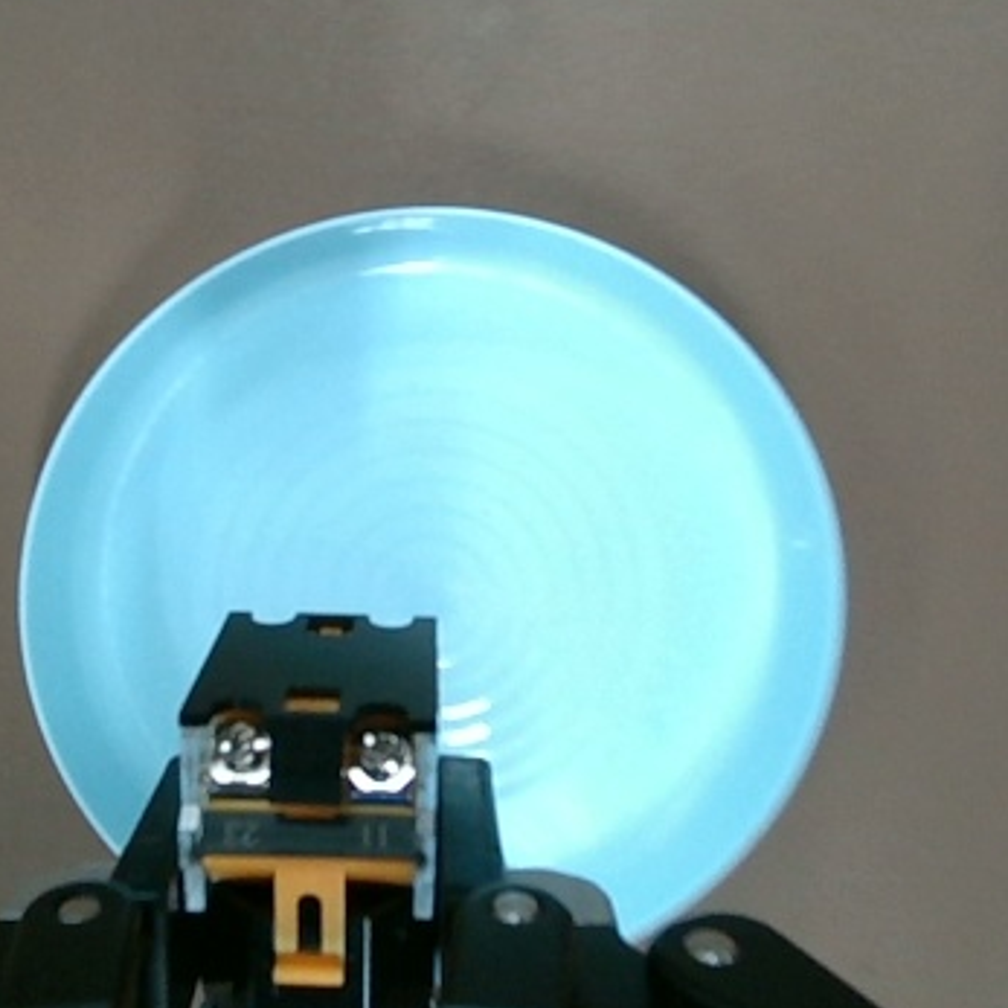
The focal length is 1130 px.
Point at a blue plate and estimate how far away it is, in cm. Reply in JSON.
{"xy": [474, 422], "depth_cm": 26.2}
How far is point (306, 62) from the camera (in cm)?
25.0
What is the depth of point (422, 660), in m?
0.136
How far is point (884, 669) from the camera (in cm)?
28.0
